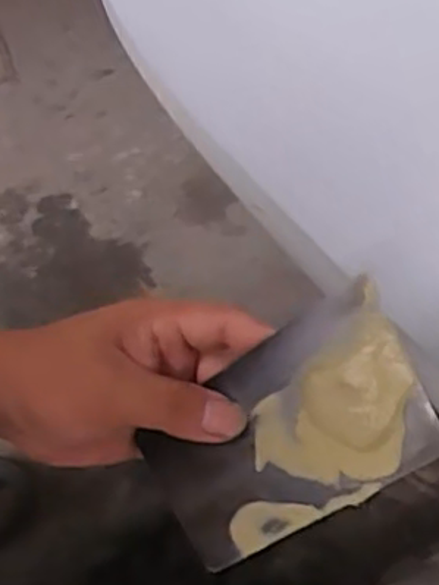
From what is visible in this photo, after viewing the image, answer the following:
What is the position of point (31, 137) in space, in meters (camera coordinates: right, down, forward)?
(-0.248, -0.205, 1.128)

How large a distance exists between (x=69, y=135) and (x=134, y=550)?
0.55 m

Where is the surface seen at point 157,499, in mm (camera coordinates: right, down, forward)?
(-66, 222, 907)

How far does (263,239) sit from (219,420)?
2.418 ft

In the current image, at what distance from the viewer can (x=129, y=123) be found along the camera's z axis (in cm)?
115.9

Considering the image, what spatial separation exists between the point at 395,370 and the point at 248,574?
782 mm

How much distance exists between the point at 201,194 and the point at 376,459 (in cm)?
79.3

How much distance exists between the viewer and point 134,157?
113.2cm

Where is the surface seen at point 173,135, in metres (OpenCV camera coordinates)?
(-0.060, -0.203, 1.118)

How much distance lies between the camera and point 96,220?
1091 millimetres

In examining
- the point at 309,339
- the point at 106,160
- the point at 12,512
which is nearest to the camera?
the point at 309,339

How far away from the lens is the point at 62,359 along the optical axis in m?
0.35

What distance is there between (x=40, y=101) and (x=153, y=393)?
0.89 m

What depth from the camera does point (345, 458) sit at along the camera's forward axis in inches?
13.48

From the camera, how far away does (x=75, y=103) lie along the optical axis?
1164 mm

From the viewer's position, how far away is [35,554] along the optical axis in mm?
913

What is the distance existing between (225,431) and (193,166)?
2.552 ft

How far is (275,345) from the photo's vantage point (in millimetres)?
355

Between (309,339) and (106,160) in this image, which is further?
(106,160)

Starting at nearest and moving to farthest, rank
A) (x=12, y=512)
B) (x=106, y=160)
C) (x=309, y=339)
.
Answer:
(x=309, y=339), (x=12, y=512), (x=106, y=160)

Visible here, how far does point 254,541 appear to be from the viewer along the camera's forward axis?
368 mm

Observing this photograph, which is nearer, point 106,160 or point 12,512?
point 12,512
